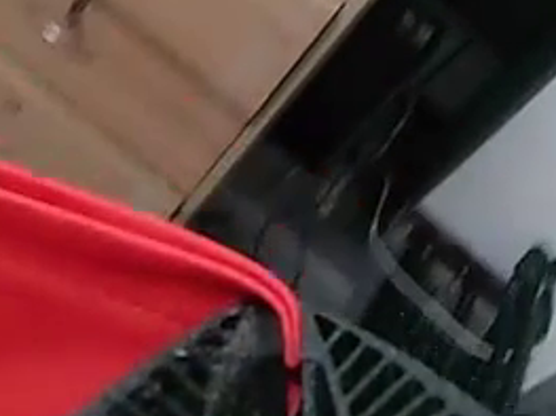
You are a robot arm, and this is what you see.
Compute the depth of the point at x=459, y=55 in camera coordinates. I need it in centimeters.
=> 129.2 cm
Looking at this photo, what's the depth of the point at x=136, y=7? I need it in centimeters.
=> 108.7 cm
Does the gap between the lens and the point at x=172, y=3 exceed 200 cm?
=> no
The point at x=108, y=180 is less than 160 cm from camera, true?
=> yes
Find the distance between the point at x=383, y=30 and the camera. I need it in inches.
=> 49.4 in
